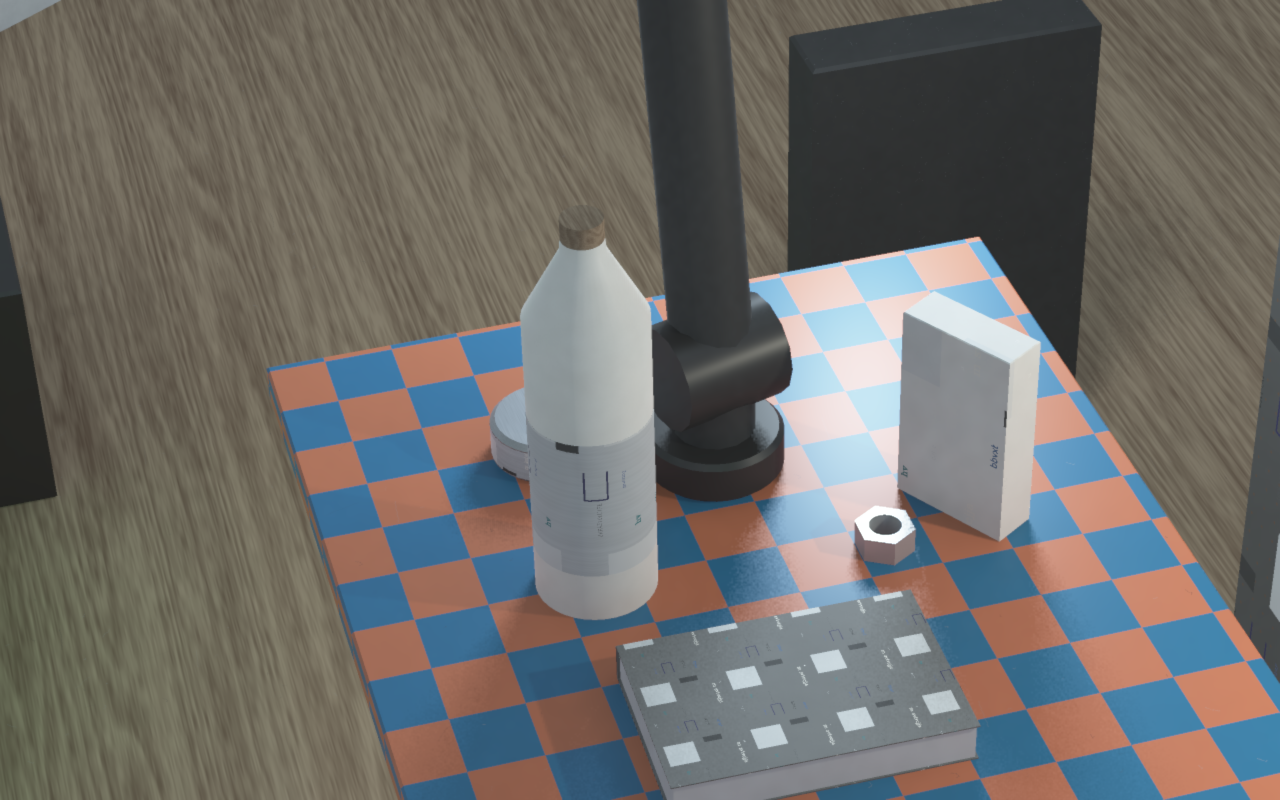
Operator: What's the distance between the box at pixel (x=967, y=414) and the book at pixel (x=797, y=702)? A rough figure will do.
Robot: My estimate is 27 cm.
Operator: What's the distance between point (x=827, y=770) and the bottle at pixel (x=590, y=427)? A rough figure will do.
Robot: My estimate is 28 cm.
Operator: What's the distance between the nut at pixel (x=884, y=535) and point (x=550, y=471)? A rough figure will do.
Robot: My estimate is 28 cm.
